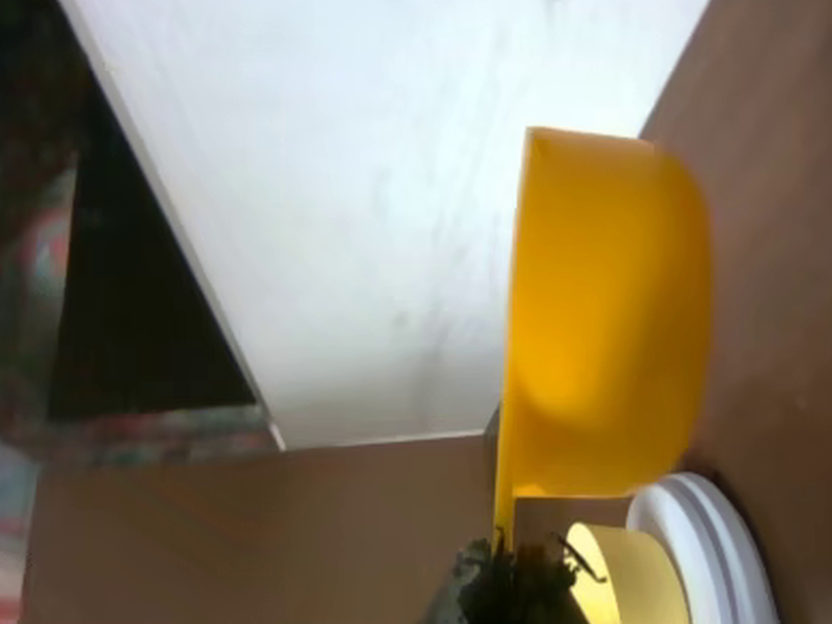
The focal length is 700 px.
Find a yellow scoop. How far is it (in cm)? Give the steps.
Location: (610, 316)
Edges: (595, 496), (623, 139)
Size in the image = √((623 - 595)² + (496 - 139)²) = 358 px
Actual size ≈ 5.3 cm
Distance = focal length × actual size / size in the image = 700 × 5.3 / 358 = 10.4 cm
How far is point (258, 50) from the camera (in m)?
0.419
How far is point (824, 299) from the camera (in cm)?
33.1
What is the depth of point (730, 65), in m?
0.406
